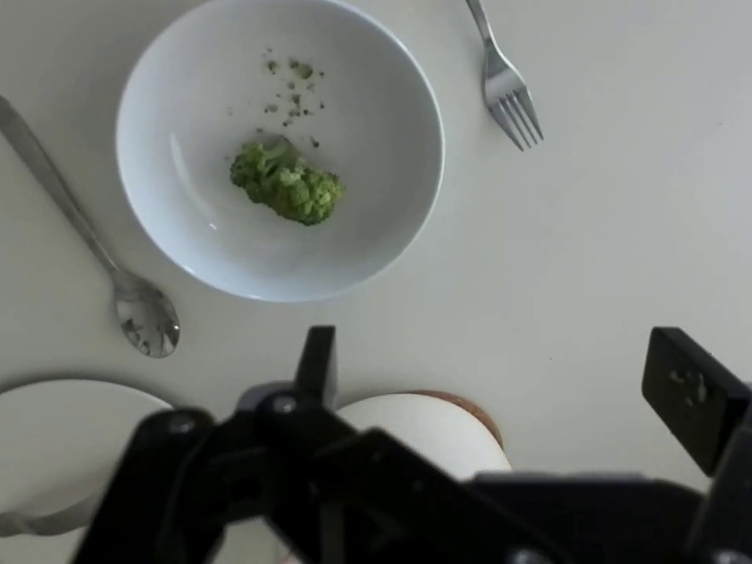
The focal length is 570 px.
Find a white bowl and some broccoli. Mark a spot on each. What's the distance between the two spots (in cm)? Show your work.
White bowl: pixel (201, 91), depth ≈ 32.5 cm
Broccoli: pixel (281, 182), depth ≈ 33.7 cm
Offset in the image plane ≈ 6.6 cm
Depth offset = 33.7 - 32.5 = 1.2 cm
Distance = √(offset in the image plane² + depth offset²) = √(6.6² + 1.2²) = 6.7 cm
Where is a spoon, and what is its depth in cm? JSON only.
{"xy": [146, 312], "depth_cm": 38.9}
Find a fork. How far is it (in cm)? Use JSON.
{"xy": [504, 87], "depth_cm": 37.4}
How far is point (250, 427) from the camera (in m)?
0.113
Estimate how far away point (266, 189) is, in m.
0.341
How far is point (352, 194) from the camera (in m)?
0.385
